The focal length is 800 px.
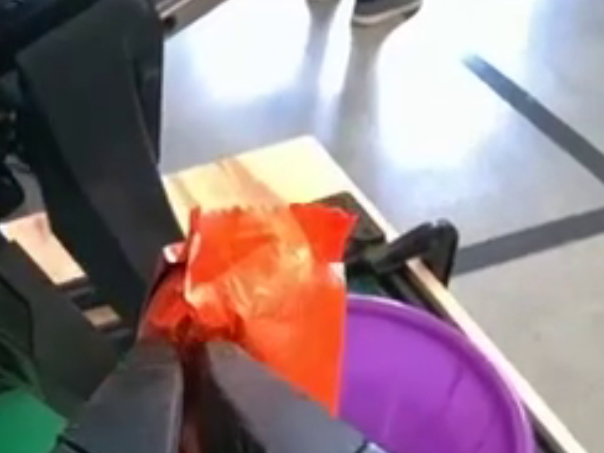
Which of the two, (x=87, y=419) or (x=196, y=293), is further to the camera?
(x=196, y=293)

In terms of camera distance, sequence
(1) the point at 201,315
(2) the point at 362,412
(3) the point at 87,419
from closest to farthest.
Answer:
(3) the point at 87,419
(1) the point at 201,315
(2) the point at 362,412

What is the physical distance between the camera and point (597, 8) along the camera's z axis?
283.4cm

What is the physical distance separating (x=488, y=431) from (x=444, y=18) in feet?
8.20

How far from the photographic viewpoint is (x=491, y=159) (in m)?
2.22

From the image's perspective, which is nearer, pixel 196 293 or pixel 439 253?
pixel 196 293

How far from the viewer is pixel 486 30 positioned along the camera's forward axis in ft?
8.95

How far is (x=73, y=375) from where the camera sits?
129mm

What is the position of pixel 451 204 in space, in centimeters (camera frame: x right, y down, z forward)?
(34.4, -5.3, 206.7)

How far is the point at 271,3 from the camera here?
9.384 feet

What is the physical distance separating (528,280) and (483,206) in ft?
0.84

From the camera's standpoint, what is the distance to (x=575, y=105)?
241.5 cm

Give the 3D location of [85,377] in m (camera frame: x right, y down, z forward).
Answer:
(-0.036, 0.025, 0.130)

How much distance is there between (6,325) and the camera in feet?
0.41

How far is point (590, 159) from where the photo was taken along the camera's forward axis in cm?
222.8

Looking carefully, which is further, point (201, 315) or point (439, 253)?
point (439, 253)

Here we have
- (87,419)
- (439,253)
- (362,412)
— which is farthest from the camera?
(439,253)

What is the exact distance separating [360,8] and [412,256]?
2220 mm

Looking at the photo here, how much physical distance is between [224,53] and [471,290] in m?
1.20

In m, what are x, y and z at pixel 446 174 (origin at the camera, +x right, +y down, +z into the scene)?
(0.348, -0.130, 2.163)

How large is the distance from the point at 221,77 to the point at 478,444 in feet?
7.09

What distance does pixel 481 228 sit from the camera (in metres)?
2.01

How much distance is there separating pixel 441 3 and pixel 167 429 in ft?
9.58
